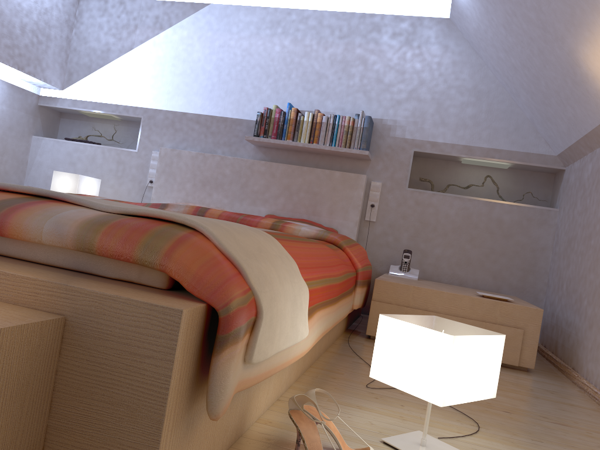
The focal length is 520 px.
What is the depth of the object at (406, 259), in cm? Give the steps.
Endpoints: (406, 249), (404, 272)
Actual span ≈ 15.9 cm
Apparent span = √((406 - 404)² + (272 - 249)²) = 23 px
Distance = focal length · actual span / apparent span = 520 · 15.9 / 23 = 359.5 cm
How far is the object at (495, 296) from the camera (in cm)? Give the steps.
Endpoints: (476, 293), (513, 300)
Actual span ≈ 20.6 cm
Apparent span = √((513 - 476)² + (300 - 293)²) = 38 px
Distance = focal length · actual span / apparent span = 520 · 20.6 / 38 = 281.9 cm
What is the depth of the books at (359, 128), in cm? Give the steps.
Endpoints: (363, 111), (356, 149)
Actual span ≈ 27.8 cm
Apparent span = √((363 - 356)² + (149 - 111)²) = 39 px
Distance = focal length · actual span / apparent span = 520 · 27.8 / 39 = 370.7 cm
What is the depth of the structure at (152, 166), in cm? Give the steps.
Endpoints: (155, 150), (149, 186)
Actual span ≈ 29.2 cm
Apparent span = √((155 - 149)² + (186 - 150)²) = 36 px
Distance = focal length · actual span / apparent span = 520 · 29.2 / 36 = 421.8 cm
